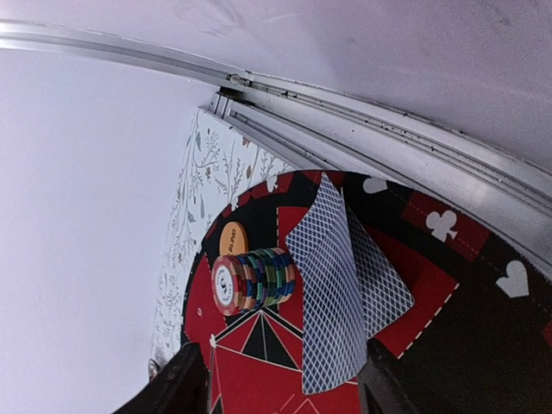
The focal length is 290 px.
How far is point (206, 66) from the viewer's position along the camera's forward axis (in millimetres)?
337

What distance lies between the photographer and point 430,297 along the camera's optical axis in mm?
113

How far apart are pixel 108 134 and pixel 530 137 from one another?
1.375 feet

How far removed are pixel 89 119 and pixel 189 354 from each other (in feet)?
1.157

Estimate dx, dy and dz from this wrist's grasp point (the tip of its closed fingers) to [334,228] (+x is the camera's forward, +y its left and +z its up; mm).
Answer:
(60, -29, 40)

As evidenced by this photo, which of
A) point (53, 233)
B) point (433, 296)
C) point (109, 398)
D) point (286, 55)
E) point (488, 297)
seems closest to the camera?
point (488, 297)

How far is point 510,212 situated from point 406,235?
68 mm

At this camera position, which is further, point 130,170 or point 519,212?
point 130,170

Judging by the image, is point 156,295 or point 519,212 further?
point 156,295

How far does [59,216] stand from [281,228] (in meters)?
0.348

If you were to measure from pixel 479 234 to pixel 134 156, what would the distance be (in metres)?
0.398

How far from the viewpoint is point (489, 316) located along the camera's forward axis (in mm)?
90

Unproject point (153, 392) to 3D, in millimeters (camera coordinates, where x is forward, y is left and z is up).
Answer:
(61, 32, -49)

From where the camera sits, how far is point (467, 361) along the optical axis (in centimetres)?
9.4

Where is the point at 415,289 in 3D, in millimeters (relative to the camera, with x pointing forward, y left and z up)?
(120, -63, -38)

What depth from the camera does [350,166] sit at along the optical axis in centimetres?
18.5

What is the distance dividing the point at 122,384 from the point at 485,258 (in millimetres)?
787

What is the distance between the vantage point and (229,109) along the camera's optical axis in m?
0.337

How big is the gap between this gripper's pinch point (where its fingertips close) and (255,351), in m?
0.145

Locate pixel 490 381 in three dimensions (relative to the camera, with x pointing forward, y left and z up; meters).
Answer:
(0.083, -0.087, -0.072)

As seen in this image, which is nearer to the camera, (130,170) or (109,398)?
(130,170)

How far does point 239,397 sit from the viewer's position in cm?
23.9

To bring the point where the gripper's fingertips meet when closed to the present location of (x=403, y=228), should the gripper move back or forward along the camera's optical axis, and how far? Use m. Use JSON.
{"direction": "forward", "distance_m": 0.035}

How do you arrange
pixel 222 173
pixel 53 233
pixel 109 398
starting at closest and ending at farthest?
1. pixel 222 173
2. pixel 53 233
3. pixel 109 398

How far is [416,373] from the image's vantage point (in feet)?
0.368

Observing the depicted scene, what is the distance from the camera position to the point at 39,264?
353mm

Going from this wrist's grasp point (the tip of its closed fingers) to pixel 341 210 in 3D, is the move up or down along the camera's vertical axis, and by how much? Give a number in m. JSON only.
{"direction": "up", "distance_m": 0.050}
